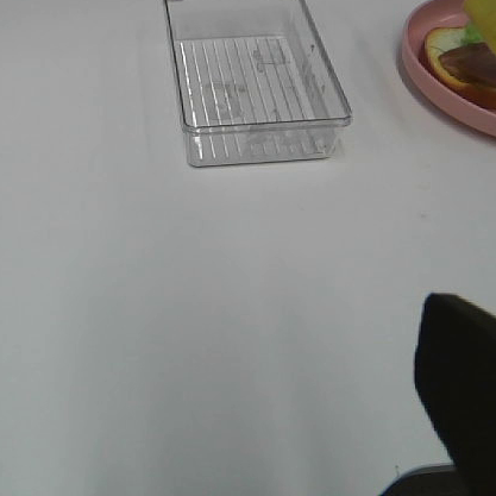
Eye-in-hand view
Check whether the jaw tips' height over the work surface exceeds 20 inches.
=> No
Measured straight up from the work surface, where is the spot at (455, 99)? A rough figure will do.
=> 1 inch
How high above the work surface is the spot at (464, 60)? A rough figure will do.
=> 1 inch
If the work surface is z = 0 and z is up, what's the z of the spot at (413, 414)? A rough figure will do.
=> 0 inches
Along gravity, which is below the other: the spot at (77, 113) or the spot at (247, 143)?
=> The spot at (77, 113)
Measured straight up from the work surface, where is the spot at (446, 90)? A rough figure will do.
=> 1 inch
